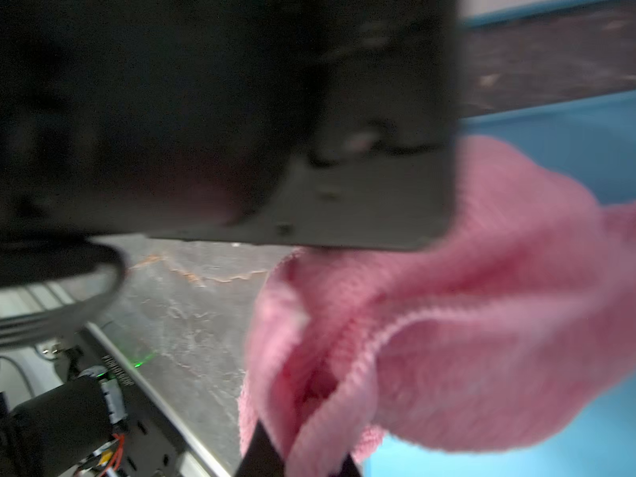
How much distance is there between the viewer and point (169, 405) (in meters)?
0.219

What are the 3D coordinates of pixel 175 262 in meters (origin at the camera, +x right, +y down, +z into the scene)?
(-0.117, 0.018, 0.210)

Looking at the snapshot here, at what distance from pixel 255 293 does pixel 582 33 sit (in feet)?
0.662

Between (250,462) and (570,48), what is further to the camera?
(570,48)

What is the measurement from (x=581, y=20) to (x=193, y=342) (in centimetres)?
27.7

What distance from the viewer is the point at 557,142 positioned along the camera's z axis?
0.404ft

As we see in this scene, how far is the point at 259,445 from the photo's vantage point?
0.064 m

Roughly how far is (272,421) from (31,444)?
250 millimetres

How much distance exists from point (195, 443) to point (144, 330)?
97mm

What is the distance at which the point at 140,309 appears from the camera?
0.228m

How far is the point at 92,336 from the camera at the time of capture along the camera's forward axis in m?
0.256

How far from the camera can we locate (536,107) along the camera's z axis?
12.6 cm

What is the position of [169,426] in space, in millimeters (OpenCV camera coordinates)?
(-127, 148, 219)

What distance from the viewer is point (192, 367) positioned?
0.207 meters

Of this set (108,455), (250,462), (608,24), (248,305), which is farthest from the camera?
(108,455)

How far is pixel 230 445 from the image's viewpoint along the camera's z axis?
0.645 ft

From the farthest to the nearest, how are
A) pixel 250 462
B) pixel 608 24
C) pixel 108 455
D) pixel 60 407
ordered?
pixel 108 455 → pixel 60 407 → pixel 608 24 → pixel 250 462

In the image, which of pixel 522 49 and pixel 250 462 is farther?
pixel 522 49

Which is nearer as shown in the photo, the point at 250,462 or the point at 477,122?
the point at 250,462

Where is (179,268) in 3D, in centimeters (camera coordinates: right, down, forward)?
(-11.3, 2.2, 20.8)

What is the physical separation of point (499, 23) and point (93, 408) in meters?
0.372

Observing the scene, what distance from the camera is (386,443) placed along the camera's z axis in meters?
0.153

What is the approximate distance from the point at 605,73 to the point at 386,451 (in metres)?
0.193
